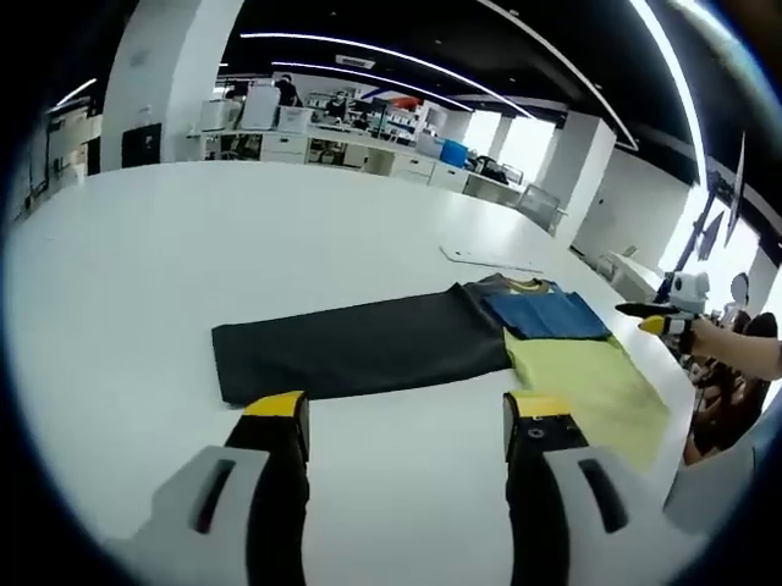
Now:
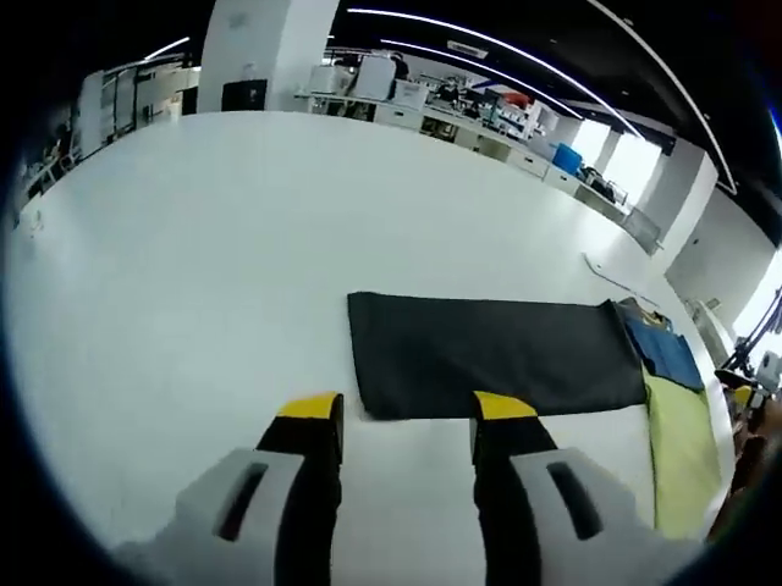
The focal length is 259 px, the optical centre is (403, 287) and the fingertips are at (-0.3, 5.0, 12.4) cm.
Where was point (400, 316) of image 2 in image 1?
[255, 338]
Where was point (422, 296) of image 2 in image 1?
[273, 317]
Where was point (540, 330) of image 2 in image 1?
[375, 325]
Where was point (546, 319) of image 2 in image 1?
[383, 314]
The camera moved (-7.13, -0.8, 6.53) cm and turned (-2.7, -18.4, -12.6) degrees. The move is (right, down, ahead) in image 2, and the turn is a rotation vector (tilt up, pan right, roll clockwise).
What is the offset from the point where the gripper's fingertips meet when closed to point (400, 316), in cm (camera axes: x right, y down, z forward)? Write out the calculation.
Same point in image 1: (255, 338)
Lens distortion: too large to triangulate
Depth by eye ≈ 18.1 cm
Right of the camera = (x − centre x) × depth / focal length = (400 − 403) × 18.1 / 259 = -0.2 cm
Down from the camera = (y − centre y) × depth / focal length = (316 − 287) × 18.1 / 259 = 2.0 cm
From the fingertips = (right, down, depth) − fingertips = (-0.2, 2.0, 18.1) − (-0.3, 5.0, 12.4) = (0.1, -3.0, 5.7) cm
Would the fingertips close on that exact spot? no
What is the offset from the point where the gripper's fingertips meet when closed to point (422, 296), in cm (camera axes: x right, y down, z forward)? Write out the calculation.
Same point in image 1: (273, 317)
Lens distortion: too large to triangulate
Depth by eye ≈ 20.3 cm
Right of the camera = (x − centre x) × depth / focal length = (422 − 403) × 20.3 / 259 = 1.5 cm
Down from the camera = (y − centre y) × depth / focal length = (296 − 287) × 20.3 / 259 = 0.7 cm
From the fingertips = (right, down, depth) − fingertips = (1.5, 0.7, 20.3) − (-0.3, 5.0, 12.4) = (1.8, -4.3, 7.9) cm
Would the fingertips close on that exact spot? no
